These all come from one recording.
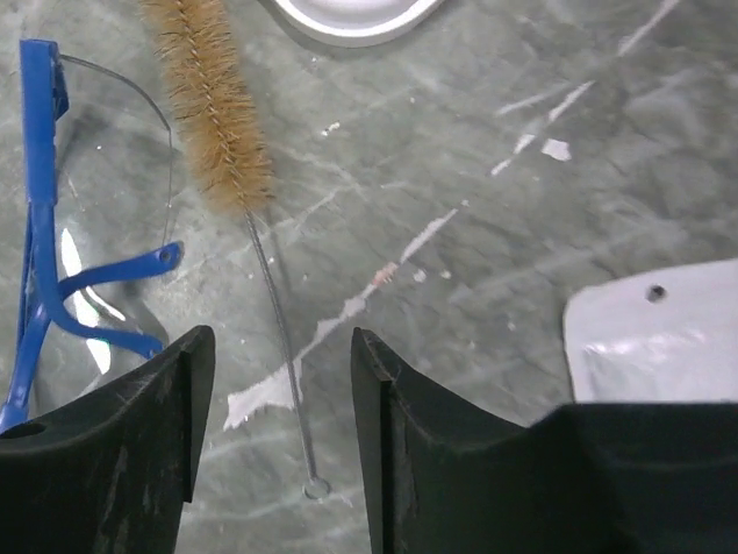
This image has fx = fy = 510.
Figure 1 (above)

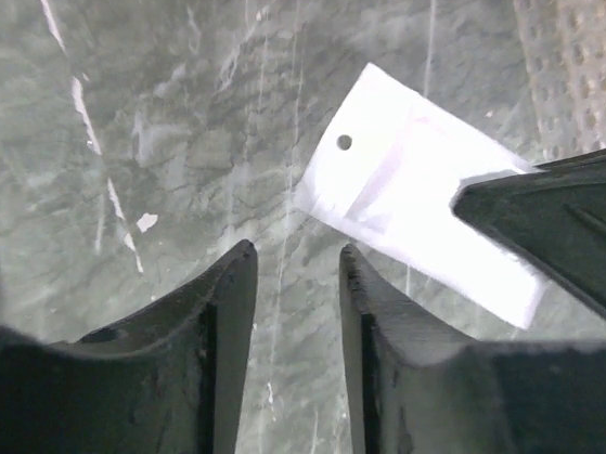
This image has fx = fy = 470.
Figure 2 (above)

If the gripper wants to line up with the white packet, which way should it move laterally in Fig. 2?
right
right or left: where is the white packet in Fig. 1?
right
